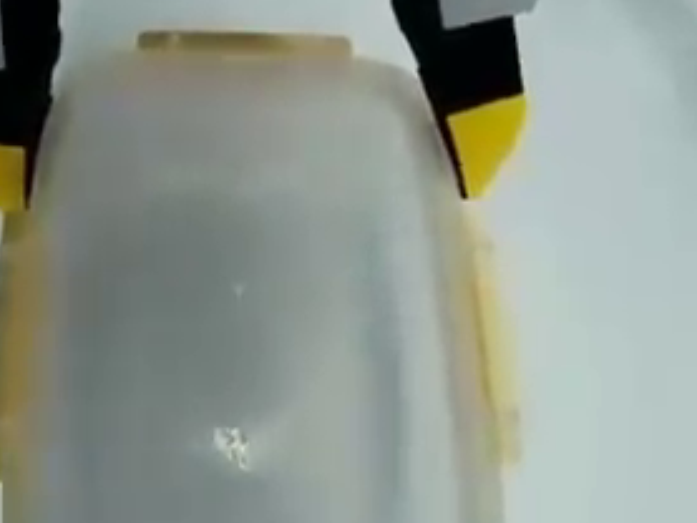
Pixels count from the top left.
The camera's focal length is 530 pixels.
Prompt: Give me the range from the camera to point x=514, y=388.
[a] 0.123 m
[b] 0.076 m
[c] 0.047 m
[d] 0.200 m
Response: [d]

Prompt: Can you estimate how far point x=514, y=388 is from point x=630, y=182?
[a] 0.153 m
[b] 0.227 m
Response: [a]

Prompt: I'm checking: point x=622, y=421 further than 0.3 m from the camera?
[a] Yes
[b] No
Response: [b]

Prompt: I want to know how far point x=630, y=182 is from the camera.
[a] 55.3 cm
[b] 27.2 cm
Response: [b]

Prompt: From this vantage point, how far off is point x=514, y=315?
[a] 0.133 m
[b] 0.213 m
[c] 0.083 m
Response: [b]

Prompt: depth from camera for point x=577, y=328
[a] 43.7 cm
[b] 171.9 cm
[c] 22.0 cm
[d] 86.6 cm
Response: [c]

